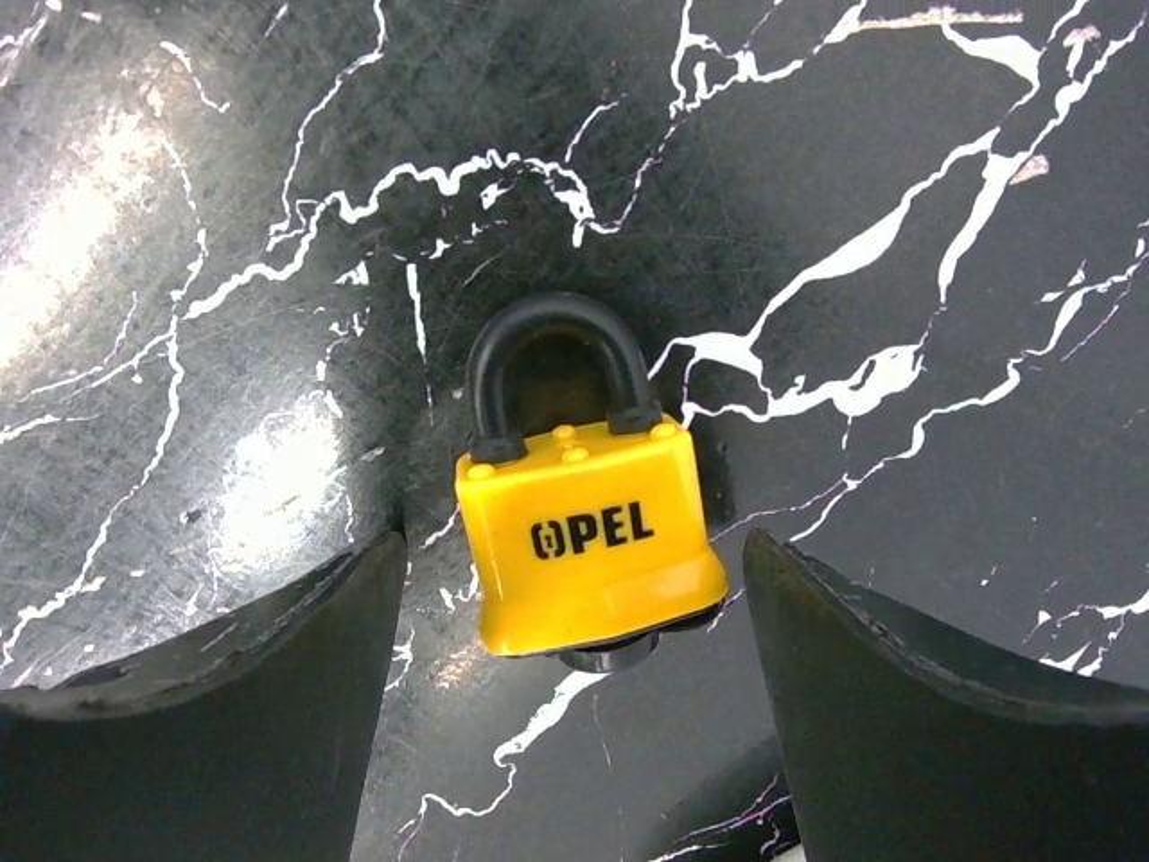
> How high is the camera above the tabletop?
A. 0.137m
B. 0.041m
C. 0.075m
A
